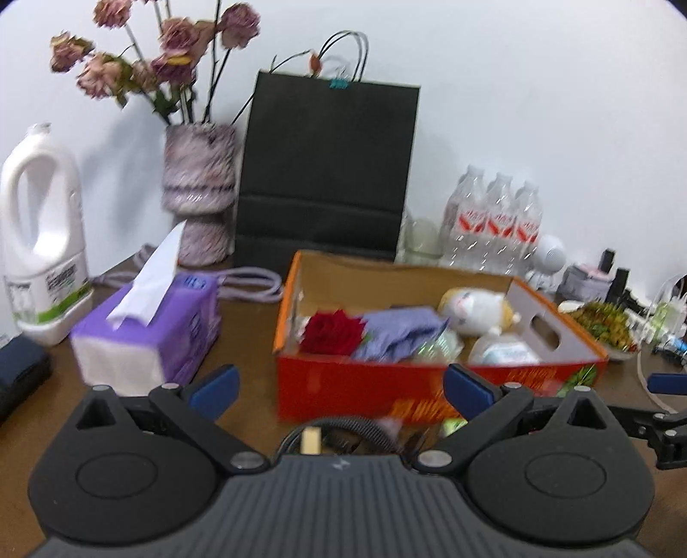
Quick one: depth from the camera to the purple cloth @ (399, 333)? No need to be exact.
About 0.27 meters
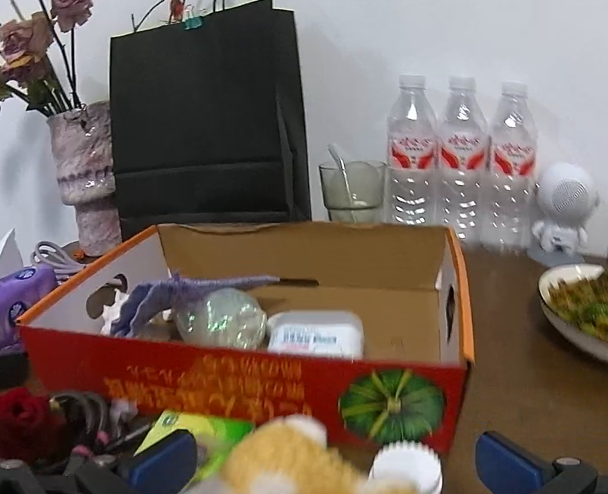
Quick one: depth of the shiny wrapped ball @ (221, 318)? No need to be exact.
About 0.31 meters
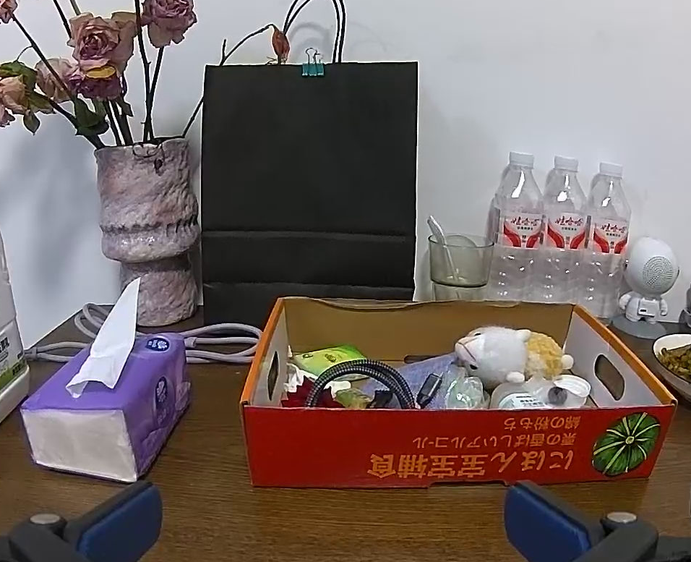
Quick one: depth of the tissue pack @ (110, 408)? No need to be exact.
About 0.35 meters
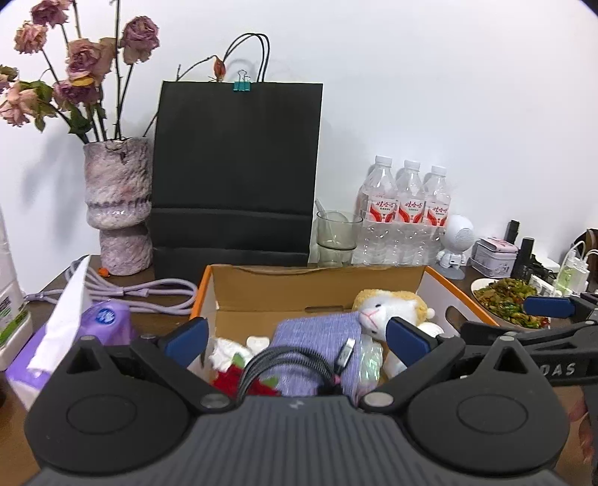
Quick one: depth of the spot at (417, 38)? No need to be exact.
About 0.42 meters
